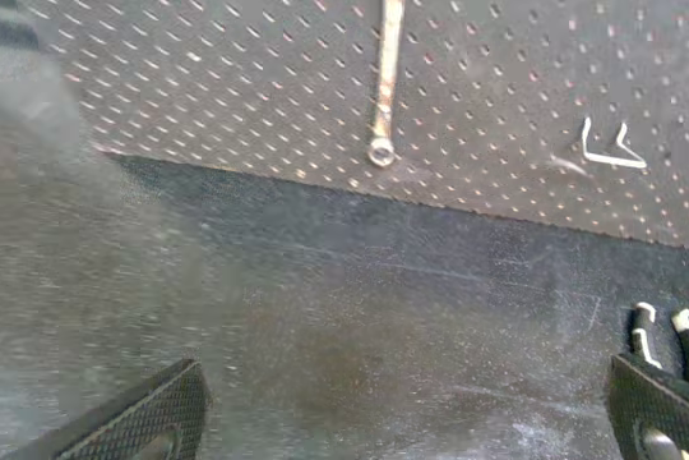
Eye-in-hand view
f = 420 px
Q1. which way from the wrench at (382,147) are the jaws in the image, right or left?
A1. right

Q2. The pegboard at (225,84) fixed: must the gripper move left to align with it? Write 1 for yes and 0 for no.
A2. 1

Q3. Should the gripper move down or up in the image to stay away from the pegboard at (225,84)?
A3. down

